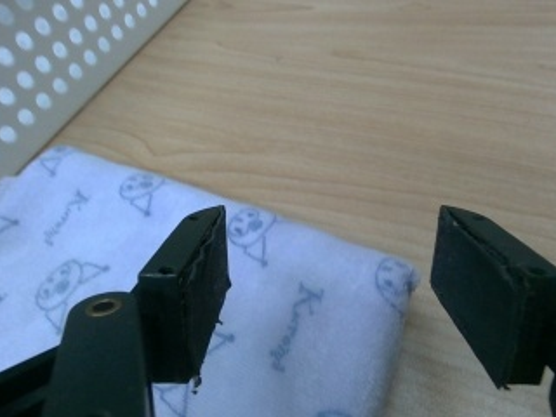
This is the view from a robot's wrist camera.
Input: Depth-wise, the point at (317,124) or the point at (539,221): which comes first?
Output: The point at (539,221)
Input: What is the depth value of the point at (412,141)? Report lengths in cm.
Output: 18.1 cm
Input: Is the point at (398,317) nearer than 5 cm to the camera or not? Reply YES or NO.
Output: NO
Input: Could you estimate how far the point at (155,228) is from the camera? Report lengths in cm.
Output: 15.2 cm
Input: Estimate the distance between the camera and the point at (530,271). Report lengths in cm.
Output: 6.6 cm
